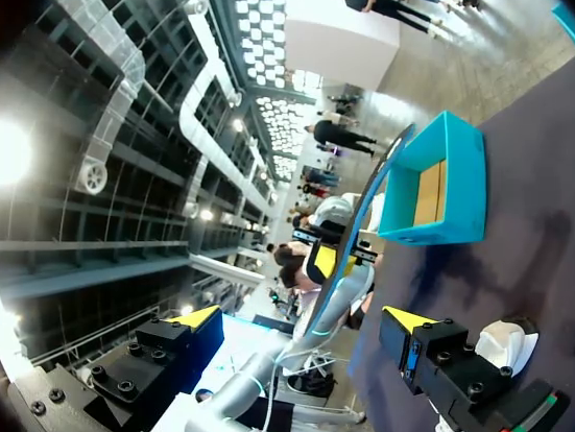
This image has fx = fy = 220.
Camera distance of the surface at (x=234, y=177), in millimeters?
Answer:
7818 millimeters
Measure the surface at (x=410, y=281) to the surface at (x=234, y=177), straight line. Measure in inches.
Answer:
304.7 inches
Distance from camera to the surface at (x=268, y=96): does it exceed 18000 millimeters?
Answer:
Nope
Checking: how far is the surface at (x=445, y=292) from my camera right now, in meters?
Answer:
0.431 meters
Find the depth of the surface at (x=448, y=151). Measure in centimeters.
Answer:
37.3 centimeters
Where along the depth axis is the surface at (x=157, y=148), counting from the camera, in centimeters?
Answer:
491.6 centimeters
